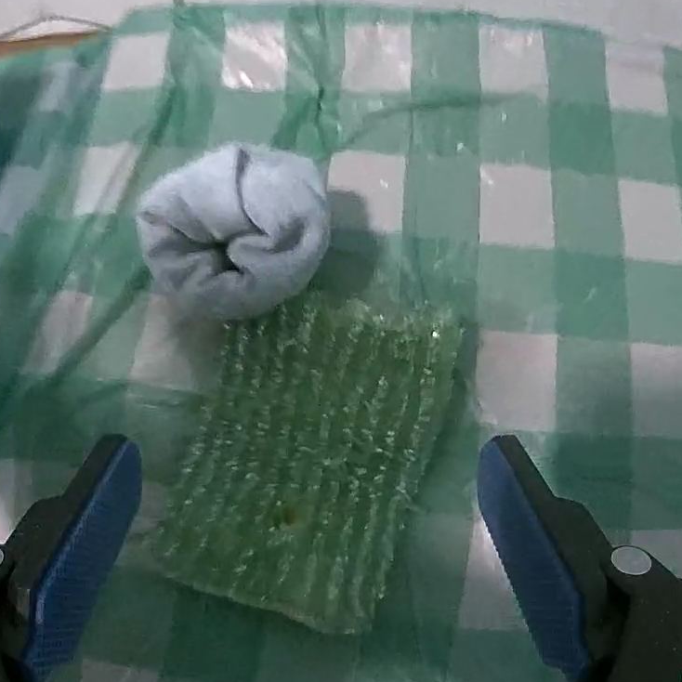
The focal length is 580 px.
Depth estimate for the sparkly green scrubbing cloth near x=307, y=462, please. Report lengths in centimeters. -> ~17.6 cm.
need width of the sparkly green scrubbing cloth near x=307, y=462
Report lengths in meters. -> ~0.073 m.
